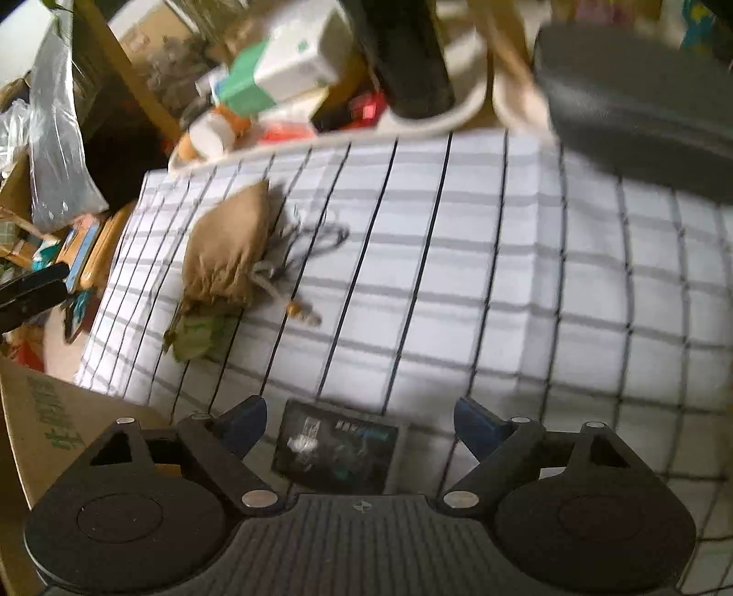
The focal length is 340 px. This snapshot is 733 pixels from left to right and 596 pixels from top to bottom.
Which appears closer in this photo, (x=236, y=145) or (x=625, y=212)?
(x=625, y=212)

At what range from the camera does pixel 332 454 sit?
18.1 cm

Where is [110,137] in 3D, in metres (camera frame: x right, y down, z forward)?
(-0.505, -0.364, 0.478)

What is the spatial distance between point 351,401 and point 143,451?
0.160 meters

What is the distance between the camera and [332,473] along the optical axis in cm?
17.9

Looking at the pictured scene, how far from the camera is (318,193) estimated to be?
0.286 meters

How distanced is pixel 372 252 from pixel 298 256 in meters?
0.064

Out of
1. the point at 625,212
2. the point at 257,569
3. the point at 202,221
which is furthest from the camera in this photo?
the point at 202,221

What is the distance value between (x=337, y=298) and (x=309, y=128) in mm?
184

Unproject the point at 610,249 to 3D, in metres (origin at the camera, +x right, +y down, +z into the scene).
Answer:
(0.159, -0.045, 0.176)

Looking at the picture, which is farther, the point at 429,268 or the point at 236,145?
the point at 236,145

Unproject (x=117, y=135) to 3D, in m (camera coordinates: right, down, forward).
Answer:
(-0.502, -0.377, 0.493)

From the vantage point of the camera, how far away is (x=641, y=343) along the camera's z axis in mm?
153

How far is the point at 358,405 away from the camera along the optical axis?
213 millimetres

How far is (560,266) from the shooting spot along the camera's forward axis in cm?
18.6

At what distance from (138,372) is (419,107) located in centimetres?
38.2

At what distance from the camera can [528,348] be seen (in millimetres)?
181

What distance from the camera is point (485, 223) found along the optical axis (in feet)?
0.714

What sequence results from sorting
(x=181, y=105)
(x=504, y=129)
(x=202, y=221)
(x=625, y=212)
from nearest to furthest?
(x=625, y=212) → (x=504, y=129) → (x=202, y=221) → (x=181, y=105)

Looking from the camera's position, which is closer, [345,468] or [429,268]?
[345,468]

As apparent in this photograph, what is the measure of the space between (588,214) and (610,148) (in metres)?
0.050

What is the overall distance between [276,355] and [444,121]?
0.235m

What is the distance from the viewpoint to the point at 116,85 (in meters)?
0.452
